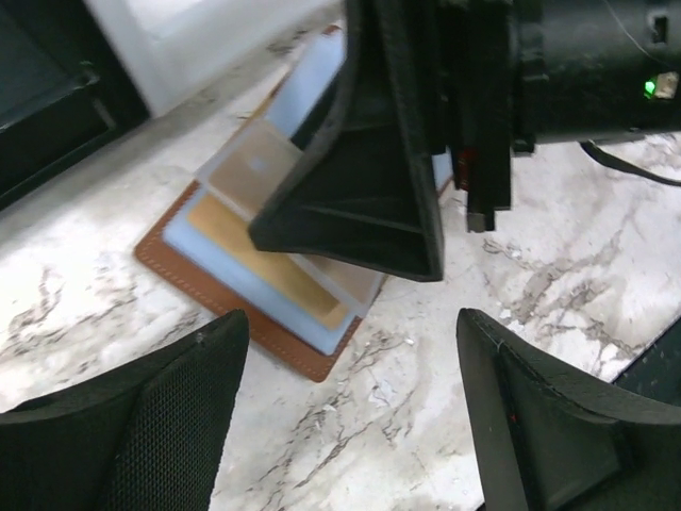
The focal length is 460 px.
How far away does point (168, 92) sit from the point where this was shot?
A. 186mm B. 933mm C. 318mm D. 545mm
A.
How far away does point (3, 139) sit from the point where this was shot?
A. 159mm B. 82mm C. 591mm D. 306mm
A.
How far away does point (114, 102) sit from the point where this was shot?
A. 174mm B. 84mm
A.
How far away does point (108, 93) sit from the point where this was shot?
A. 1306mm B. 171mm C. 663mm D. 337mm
B.
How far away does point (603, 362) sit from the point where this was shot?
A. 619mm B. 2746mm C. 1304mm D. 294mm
D.
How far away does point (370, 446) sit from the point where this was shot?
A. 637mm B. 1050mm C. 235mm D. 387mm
C.
